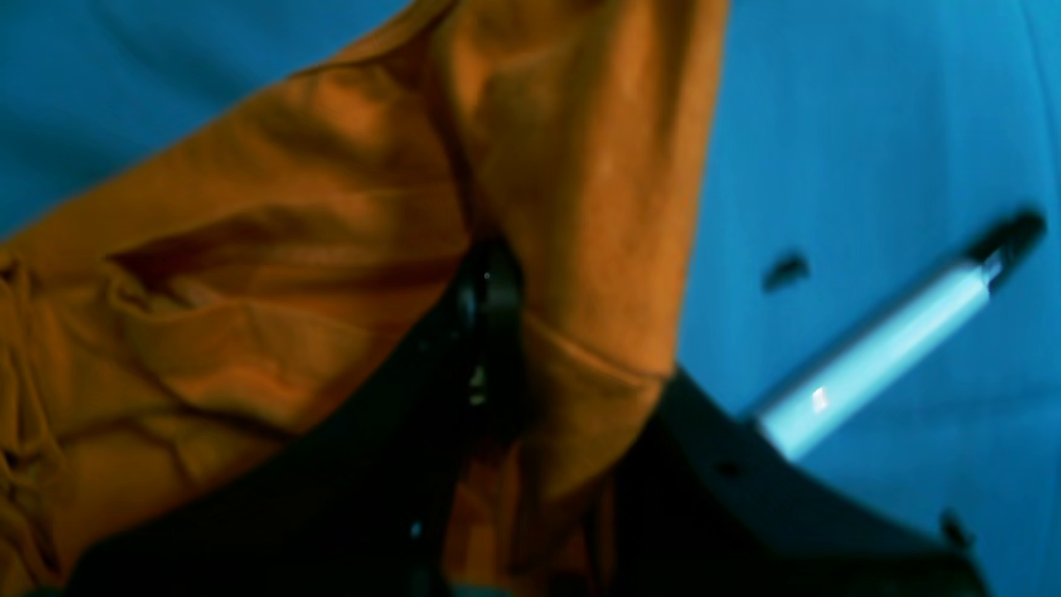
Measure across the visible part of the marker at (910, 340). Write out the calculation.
True size ≈ 2.1 cm
Endpoints: (889, 311), (923, 357)
Apparent size = sqrt((923 - 889)^2 + (357 - 311)^2) = 57 px
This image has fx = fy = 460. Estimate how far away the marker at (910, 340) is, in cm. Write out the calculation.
Distance = focal length * true size / apparent size = 460 * 2.1 / 57 = 16.9 cm
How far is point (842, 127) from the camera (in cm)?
18.0
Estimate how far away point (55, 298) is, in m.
0.138
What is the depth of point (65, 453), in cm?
13.4
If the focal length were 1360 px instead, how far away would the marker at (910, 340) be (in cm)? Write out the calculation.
Distance = focal length * true size / apparent size = 1360 * 2.1 / 57 = 50.1 cm
